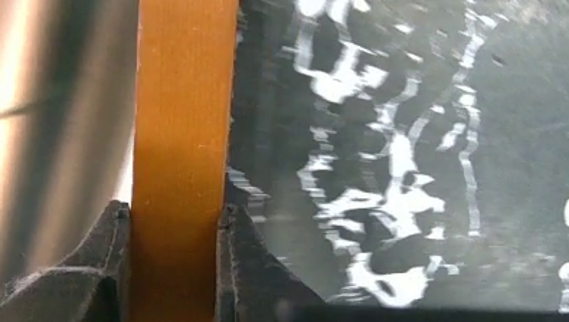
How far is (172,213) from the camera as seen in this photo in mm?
129

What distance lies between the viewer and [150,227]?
12.9 centimetres

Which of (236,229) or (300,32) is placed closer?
(236,229)

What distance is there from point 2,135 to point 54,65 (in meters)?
0.037

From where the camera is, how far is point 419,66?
0.750 feet

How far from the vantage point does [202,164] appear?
0.127 metres

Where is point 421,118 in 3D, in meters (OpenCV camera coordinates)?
(0.048, -0.016, 0.233)

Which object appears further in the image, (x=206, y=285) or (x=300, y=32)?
(x=300, y=32)

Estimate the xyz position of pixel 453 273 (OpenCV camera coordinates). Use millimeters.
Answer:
(62, 42, 245)

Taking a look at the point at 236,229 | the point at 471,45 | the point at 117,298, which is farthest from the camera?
the point at 471,45

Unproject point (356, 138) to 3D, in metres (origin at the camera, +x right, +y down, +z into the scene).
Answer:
(0.026, -0.008, 0.236)

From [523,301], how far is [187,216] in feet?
0.538

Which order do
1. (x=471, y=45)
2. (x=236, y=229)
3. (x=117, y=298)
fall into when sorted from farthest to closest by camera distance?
(x=471, y=45) → (x=236, y=229) → (x=117, y=298)

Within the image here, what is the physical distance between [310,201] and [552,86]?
0.094 m

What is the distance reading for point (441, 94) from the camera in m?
0.230

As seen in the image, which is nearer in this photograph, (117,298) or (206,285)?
(117,298)

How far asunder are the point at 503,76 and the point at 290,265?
10.4 centimetres

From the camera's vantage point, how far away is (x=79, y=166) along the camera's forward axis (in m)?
0.240

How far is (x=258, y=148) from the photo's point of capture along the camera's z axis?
0.239m

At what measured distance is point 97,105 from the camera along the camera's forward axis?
9.20 inches

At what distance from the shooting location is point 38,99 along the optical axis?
23.5 cm

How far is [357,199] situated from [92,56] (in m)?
0.114
